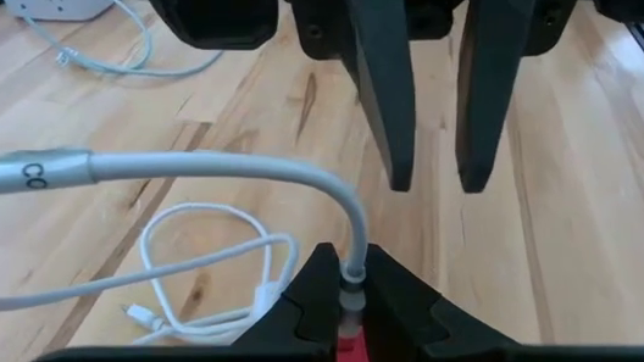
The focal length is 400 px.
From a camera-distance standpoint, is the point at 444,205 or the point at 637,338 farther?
the point at 444,205

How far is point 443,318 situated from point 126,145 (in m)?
0.237

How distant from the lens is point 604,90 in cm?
27.0

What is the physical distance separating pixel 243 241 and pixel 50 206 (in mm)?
111

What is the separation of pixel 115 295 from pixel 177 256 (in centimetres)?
3.2

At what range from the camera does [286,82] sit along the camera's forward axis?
0.289 meters

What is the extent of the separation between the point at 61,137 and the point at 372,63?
0.791 feet

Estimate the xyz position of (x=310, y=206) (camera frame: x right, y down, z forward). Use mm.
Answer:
(-6, 14, 212)

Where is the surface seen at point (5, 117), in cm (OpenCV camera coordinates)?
(-22.1, -4.4, 26.9)

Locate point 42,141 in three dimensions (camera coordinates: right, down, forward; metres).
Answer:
(-0.182, -0.025, 0.251)

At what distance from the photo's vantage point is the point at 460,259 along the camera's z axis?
186mm

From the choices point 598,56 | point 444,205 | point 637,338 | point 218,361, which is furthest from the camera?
point 598,56

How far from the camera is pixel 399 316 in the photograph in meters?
0.066

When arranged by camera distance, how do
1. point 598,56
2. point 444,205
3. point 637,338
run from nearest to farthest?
1. point 637,338
2. point 444,205
3. point 598,56

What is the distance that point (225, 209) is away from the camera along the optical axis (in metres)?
0.208

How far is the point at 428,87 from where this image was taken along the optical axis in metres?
0.278

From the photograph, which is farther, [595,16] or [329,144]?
[595,16]

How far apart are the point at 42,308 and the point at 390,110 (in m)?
0.173

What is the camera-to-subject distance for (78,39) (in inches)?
13.53

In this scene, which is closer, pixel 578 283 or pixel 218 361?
pixel 218 361

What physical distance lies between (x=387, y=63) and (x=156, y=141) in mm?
194

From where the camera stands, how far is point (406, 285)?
7.9cm

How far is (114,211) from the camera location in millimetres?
208
